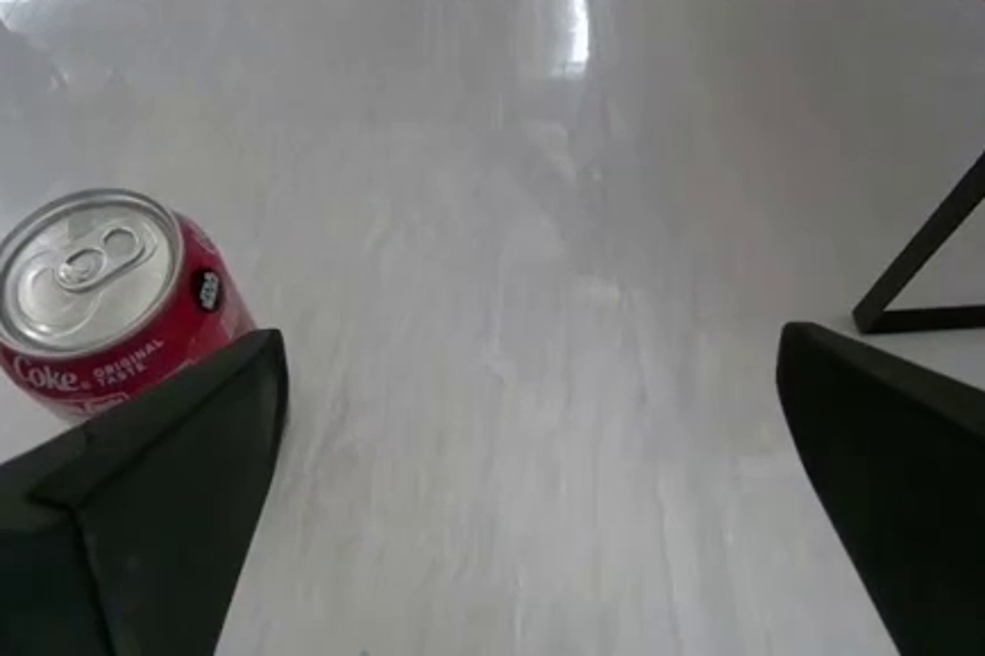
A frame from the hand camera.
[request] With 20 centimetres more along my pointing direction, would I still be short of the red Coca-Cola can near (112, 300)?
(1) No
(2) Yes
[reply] 1
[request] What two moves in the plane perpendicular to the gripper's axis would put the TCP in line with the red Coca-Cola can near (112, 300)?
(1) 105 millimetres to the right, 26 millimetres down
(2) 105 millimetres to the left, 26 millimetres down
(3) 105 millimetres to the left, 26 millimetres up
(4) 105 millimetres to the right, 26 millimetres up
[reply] 2
